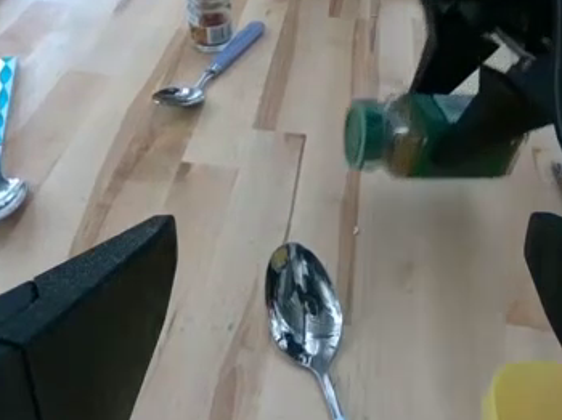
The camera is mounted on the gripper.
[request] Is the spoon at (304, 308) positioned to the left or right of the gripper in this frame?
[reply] Looks like left.
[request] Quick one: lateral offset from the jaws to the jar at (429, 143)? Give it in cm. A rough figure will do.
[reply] 6 cm right, roughly.
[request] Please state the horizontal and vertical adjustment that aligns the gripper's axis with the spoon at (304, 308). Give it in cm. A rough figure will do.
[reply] Move 1 cm left and 12 cm down.
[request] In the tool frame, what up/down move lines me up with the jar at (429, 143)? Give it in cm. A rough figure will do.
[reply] The gripper should go 5 cm down.
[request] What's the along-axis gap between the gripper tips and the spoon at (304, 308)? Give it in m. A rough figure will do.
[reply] 0.13 m from the fingertips.
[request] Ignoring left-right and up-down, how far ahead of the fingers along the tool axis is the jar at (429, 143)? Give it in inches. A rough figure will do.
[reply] Approximately 8 in.
